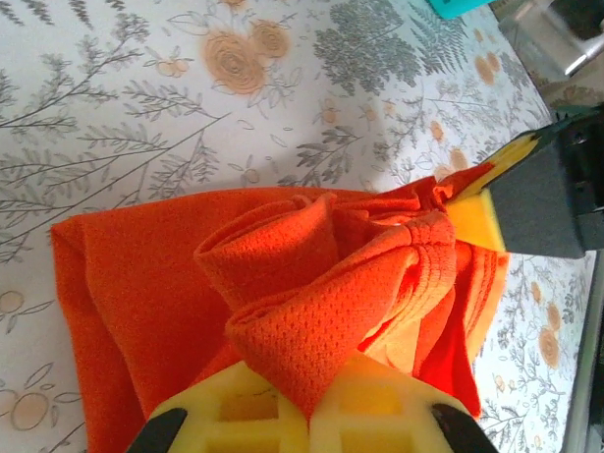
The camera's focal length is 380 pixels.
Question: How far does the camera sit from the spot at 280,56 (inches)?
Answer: Approximately 10.7 in.

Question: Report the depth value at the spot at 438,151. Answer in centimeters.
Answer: The spot at 438,151 sits about 36.1 cm away.

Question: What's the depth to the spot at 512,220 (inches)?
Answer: Looks like 7.2 in.

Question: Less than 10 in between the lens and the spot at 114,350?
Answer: yes

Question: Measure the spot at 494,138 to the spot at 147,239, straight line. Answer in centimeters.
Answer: Estimated: 41.4 cm.

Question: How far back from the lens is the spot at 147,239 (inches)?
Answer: It's about 6.6 in away.

